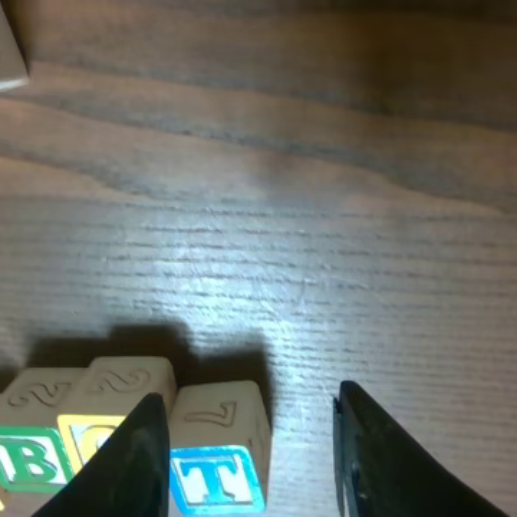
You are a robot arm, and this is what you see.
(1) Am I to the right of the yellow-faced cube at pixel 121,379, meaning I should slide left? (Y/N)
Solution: Y
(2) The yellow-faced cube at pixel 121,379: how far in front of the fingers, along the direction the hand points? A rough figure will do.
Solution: 5 cm
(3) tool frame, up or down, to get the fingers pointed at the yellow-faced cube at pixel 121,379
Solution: down
